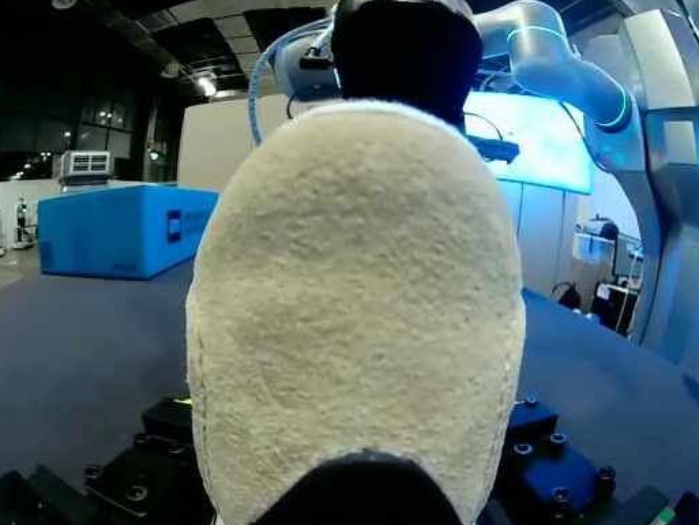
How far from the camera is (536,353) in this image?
215mm

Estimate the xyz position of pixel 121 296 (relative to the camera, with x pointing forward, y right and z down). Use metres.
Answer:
(0.278, -0.287, 0.039)

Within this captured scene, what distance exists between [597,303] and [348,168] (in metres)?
2.704

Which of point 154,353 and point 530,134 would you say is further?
point 530,134

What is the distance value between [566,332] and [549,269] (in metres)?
2.383

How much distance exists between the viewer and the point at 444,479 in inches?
1.54

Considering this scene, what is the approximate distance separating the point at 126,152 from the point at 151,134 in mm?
660

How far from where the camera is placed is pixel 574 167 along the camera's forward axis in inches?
54.63

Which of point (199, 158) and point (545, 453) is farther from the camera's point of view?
point (199, 158)

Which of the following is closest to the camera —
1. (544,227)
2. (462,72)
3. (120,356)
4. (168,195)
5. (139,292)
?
(462,72)

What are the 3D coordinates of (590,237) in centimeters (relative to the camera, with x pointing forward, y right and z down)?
(209.8, 237.1, -27.8)

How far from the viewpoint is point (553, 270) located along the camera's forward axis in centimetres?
207.7

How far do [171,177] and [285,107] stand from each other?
4.070 metres

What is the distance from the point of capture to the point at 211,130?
2.289 metres

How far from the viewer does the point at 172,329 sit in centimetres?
22.0

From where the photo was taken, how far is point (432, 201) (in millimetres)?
46

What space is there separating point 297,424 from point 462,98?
0.153 m

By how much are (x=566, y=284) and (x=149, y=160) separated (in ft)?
22.829

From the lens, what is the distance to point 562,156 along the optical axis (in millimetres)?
1425

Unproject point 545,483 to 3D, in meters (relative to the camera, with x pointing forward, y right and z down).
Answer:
(0.038, 0.044, 0.048)

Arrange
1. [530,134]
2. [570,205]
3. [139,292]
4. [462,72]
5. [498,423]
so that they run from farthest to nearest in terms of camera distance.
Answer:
[570,205] → [530,134] → [139,292] → [462,72] → [498,423]

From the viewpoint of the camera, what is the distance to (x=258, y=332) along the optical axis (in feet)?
0.146

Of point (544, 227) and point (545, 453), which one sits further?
point (544, 227)
